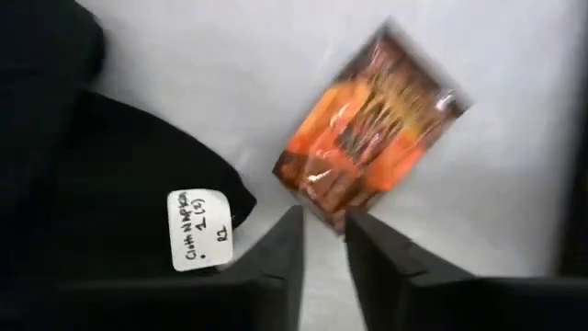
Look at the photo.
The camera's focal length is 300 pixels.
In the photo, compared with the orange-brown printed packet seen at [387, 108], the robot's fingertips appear lower.
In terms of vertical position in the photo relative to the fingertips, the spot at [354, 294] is further down.
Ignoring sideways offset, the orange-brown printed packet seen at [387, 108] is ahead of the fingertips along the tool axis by 11 cm.
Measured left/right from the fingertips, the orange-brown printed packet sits 5 cm to the right.
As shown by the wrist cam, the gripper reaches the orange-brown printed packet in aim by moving up.
